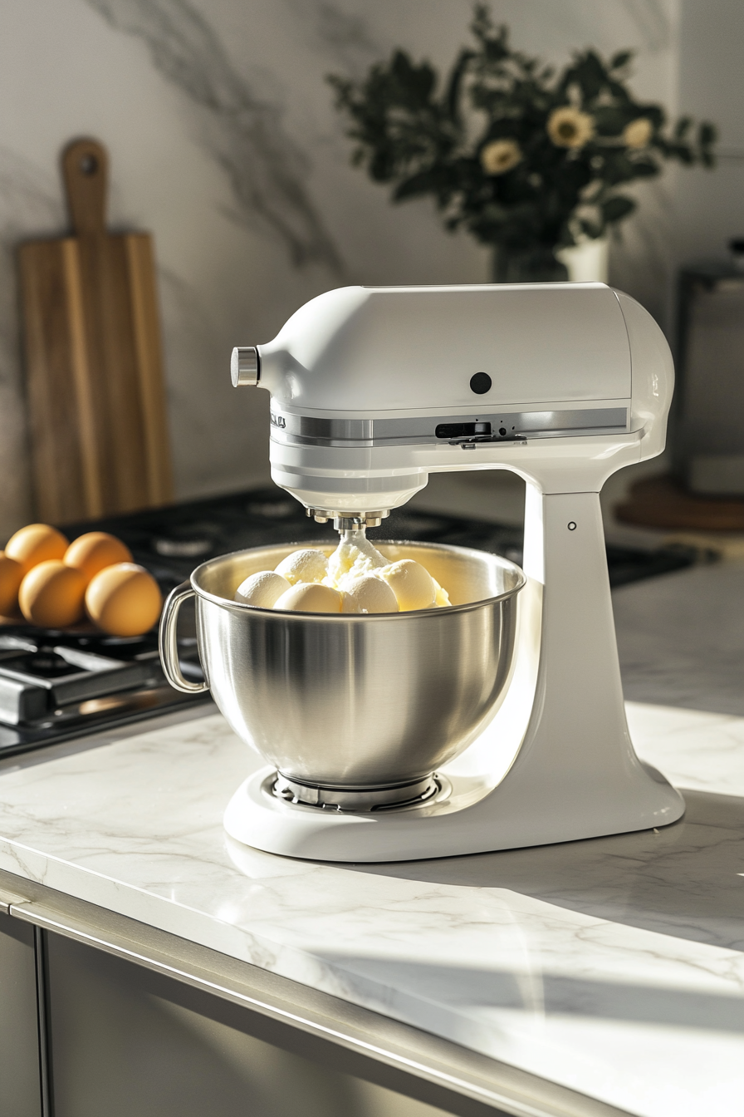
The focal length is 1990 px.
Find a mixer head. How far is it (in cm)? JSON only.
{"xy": [458, 391], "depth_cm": 119.1}
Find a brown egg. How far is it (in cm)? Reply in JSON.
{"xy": [123, 600], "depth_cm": 157.7}
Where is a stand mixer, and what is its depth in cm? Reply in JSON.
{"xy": [462, 418], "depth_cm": 119.7}
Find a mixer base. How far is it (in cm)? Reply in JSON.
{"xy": [448, 818], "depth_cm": 121.5}
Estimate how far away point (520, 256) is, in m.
2.278
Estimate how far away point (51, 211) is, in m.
2.059
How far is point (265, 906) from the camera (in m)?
1.144
